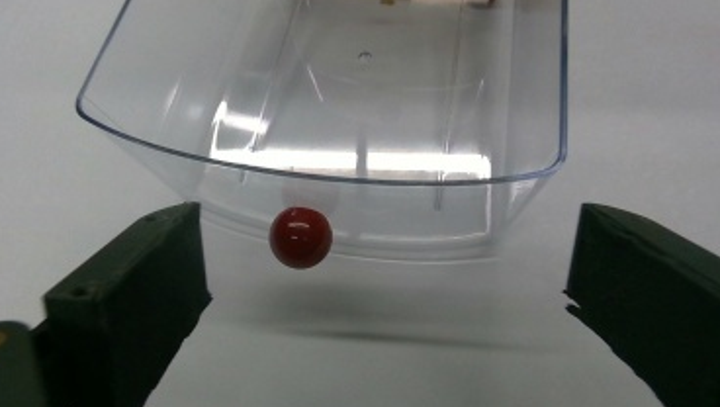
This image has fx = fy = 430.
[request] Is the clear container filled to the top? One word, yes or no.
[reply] No
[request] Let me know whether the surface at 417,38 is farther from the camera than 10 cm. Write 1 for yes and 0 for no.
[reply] 1
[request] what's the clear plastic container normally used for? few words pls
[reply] Holding or storing things
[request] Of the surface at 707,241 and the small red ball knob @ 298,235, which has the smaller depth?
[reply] The small red ball knob @ 298,235
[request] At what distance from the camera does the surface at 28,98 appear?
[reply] Around 19.8 cm
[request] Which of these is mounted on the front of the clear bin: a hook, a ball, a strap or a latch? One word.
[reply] Ball
